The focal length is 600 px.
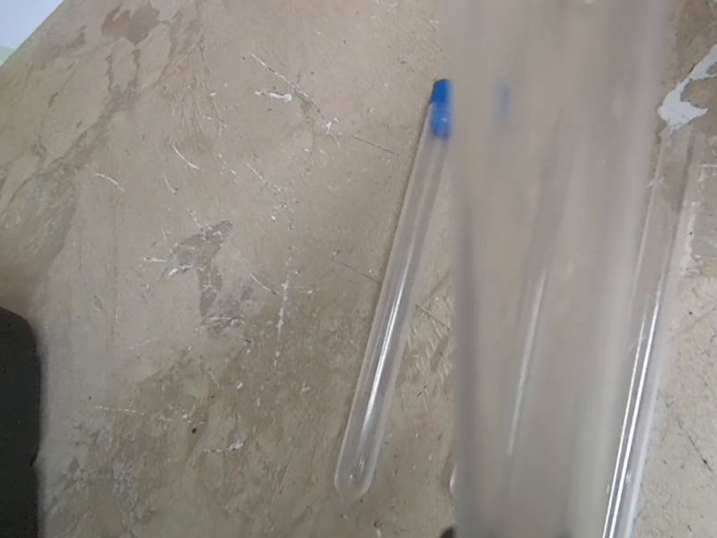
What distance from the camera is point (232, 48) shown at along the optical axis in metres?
0.357

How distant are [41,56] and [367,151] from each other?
0.892 feet

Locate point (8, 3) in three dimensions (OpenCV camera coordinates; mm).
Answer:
(-224, -169, 466)

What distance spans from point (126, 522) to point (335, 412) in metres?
0.100

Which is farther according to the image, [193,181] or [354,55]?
[193,181]

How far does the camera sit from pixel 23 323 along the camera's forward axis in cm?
34.6

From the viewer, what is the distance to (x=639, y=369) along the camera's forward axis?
7.66 inches

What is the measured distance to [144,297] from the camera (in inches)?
12.88

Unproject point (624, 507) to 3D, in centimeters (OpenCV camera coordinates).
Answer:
(8.6, 7.3, 18.6)

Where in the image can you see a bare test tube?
(541,253)

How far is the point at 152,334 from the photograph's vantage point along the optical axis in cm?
31.7

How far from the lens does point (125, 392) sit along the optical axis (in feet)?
1.025

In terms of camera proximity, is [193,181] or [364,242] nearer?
[364,242]

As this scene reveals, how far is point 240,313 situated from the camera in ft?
0.962

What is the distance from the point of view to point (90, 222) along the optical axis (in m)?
0.366

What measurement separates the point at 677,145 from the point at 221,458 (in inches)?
8.60

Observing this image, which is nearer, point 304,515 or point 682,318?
point 682,318

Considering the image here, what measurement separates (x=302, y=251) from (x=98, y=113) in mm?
182
